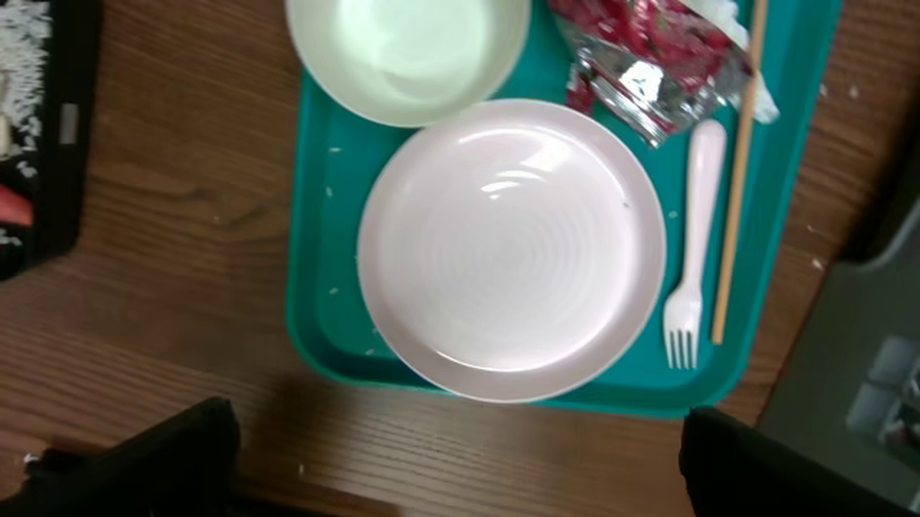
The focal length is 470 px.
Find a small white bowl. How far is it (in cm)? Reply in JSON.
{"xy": [410, 58], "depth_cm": 27.5}
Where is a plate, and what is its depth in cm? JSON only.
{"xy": [512, 249], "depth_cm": 30.0}
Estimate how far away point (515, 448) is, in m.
0.333
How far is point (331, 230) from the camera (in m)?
0.293
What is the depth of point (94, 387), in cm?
30.9
